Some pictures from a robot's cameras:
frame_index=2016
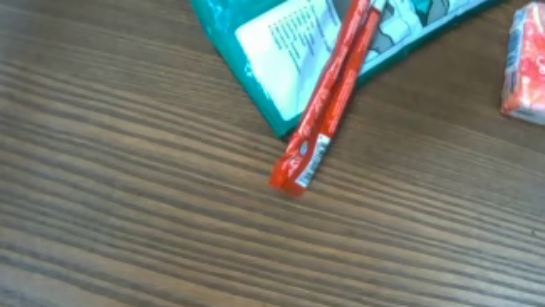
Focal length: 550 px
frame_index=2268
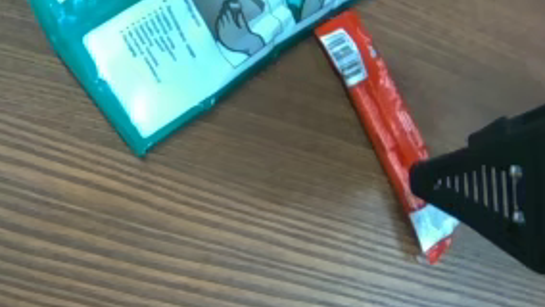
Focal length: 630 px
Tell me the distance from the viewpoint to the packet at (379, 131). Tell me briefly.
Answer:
379 millimeters or so.
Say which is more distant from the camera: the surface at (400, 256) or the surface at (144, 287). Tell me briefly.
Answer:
The farther one is the surface at (400, 256).
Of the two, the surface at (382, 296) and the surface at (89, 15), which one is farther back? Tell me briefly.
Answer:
I think the surface at (382, 296).
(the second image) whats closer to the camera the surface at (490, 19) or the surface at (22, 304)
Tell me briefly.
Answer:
The surface at (22, 304) is in front.
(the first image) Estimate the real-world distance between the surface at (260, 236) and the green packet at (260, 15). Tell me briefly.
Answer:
Somewhere around 127 millimeters.
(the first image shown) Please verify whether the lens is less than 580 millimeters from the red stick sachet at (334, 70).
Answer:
Yes.
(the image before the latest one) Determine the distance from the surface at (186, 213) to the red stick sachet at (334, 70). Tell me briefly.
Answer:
I'd say 117 millimeters.
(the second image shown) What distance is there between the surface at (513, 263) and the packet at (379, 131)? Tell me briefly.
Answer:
It comes to 130 millimeters.
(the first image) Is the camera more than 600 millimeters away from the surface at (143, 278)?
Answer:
No.
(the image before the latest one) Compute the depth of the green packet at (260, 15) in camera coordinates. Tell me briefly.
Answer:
The green packet at (260, 15) sits about 315 millimeters away.
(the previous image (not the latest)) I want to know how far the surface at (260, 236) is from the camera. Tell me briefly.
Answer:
322 millimeters or so.
